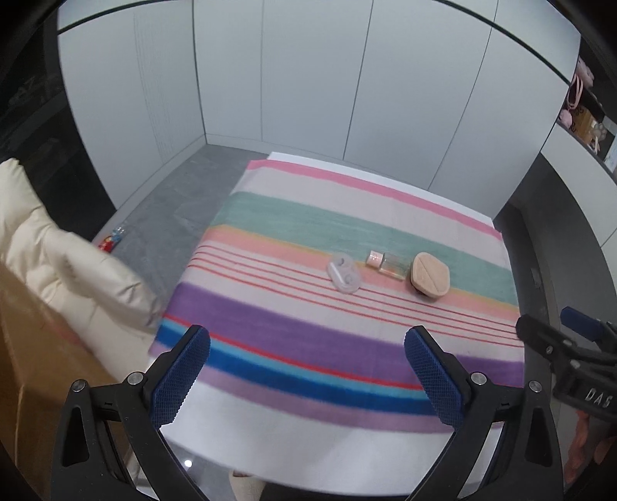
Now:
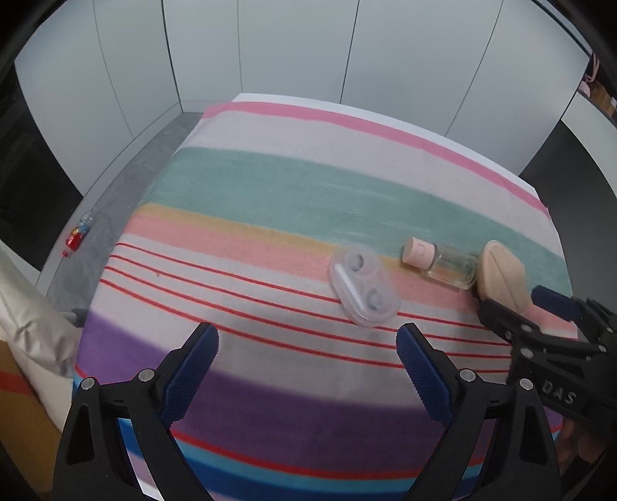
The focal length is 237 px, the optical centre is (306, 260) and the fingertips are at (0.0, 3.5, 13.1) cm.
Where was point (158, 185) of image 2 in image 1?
[227, 213]
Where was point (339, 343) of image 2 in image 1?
[330, 300]
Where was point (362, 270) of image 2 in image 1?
[343, 265]
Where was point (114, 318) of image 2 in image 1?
[205, 286]
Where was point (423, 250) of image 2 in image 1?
[376, 257]
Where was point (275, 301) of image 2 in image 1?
[299, 278]
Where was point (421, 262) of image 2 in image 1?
[375, 263]
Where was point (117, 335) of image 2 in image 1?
[207, 295]
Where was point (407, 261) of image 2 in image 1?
[368, 263]
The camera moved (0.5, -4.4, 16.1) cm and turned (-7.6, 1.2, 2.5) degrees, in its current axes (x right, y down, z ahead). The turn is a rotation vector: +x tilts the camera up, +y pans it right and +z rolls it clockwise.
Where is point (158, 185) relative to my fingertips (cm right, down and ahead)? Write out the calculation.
Match in image 1: (227, 213)
Lens distortion: too large to triangulate
Estimated depth ≈ 19.3 cm
Right of the camera ≈ -14.6 cm
Down from the camera ≈ -7.5 cm
From the fingertips = (right, down, depth) - fingertips = (-14.6, -7.5, 19.3) - (0.0, 3.5, 13.1) = (-14.6, -11.0, 6.2) cm
Would the fingertips close on that exact spot? no
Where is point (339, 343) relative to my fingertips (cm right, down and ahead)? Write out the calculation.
Match in image 1: (330, 300)
Lens distortion: small
Without the rotation = (330, 300) rotated by (7.6, -1.2, -2.5) degrees = (326, 267)
Parallax in y = 267 - 343 = -76 px
Pixels from centre = 267 - 260 = 7 px
Depth = (focal length × move down - pixels from centre × move ahead) / parallax = (237 × (-4.4) - 7 × 16.1) / (-76) = (-1042.8 - 112.7) / (-76) = -1155.5 / (-76) = 15.2 cm
Right of the camera ≈ 2.2 cm
Down from the camera ≈ 5.6 cm
From the fingertips = (right, down, depth) - fingertips = (2.2, 5.6, 15.2) - (0.0, 3.5, 13.1) = (2.2, 2.1, 2.1) cm
Would the fingertips close on that exact spot? no
